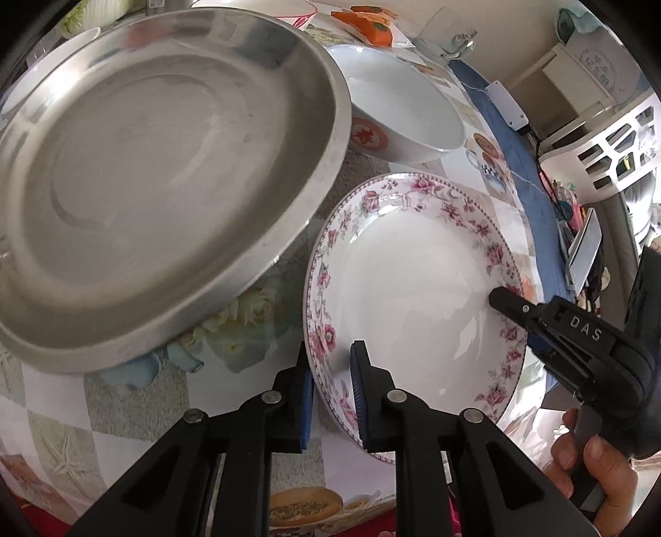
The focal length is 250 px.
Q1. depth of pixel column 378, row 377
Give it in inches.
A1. 3.7in

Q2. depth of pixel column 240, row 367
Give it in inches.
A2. 4.5in

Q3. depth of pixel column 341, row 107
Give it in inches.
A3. 3.8in

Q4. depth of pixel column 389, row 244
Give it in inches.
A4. 6.0in

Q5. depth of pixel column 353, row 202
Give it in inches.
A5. 5.0in

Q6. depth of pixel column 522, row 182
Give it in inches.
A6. 11.0in

